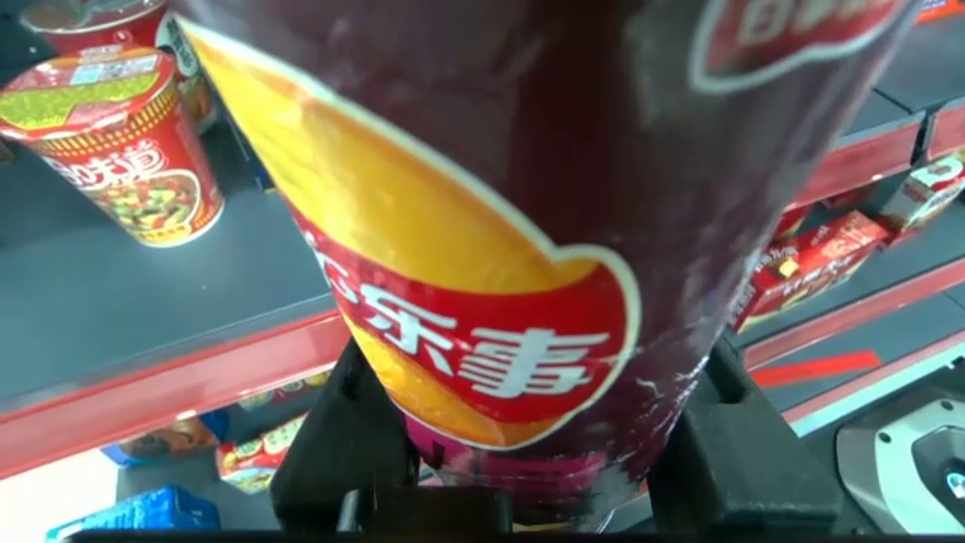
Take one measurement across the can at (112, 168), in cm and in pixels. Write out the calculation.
Actual span ≈ 11.4 cm
Edge pixels: (72, 55), (137, 238)
Apparent span = √((137 - 72)² + (238 - 55)²) = 194 px
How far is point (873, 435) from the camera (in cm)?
34.3
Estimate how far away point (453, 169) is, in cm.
3.7
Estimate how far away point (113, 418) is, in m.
0.274
